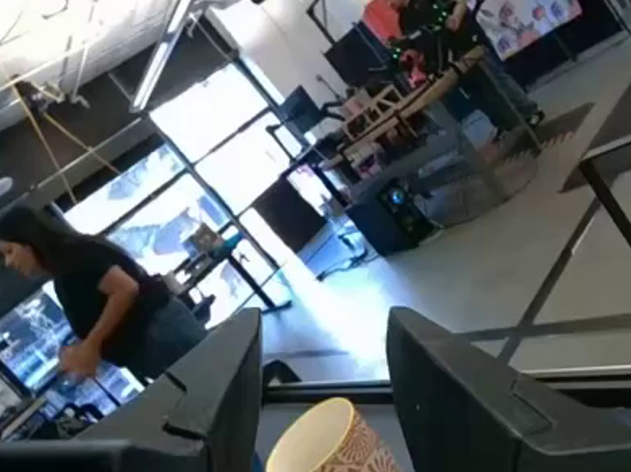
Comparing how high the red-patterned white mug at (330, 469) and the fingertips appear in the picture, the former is lower.
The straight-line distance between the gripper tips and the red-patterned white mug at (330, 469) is 11.5 inches.
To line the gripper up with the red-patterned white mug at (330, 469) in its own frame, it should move 0.7 inches right and 8.5 inches down.
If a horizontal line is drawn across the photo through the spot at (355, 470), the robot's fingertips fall above it.
